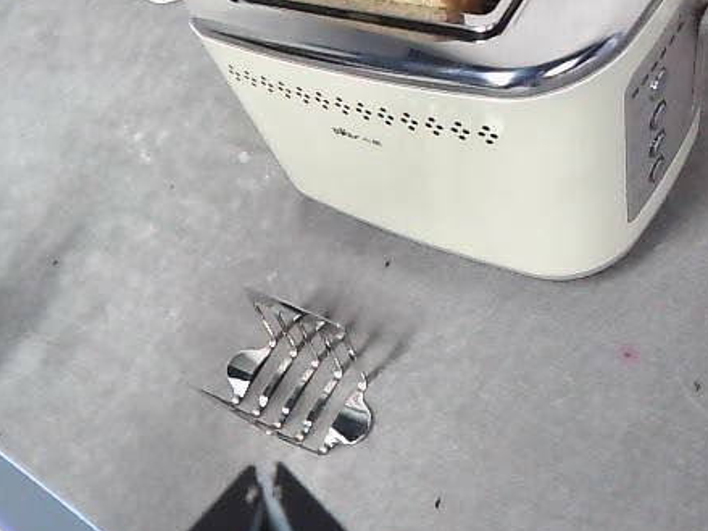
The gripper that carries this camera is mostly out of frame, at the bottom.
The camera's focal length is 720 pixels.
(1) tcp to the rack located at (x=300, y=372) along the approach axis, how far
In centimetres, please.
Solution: 33.5
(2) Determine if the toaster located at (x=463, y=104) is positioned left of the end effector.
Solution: Nope.
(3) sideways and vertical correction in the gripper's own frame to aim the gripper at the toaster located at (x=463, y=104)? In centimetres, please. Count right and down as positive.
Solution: [8.3, -5.5]
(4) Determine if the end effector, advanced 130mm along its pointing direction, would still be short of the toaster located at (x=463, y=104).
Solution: Yep.
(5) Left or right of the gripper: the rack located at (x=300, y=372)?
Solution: right
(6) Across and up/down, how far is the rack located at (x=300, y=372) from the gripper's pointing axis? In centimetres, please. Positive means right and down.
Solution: [2.3, 11.9]
